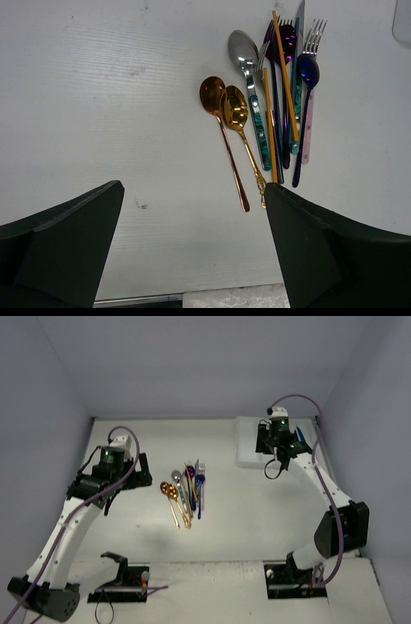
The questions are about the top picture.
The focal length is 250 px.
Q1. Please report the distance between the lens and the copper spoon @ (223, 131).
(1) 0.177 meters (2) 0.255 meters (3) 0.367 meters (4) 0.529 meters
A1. 3

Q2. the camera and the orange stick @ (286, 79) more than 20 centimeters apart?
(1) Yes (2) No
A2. 1

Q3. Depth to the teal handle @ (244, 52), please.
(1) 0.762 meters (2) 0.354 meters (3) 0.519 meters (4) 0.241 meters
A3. 2

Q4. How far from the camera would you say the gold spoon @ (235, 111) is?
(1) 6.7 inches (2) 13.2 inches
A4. 2

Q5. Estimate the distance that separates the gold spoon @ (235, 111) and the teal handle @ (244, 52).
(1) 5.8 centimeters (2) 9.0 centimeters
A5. 2

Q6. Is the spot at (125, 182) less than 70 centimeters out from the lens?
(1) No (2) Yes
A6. 2

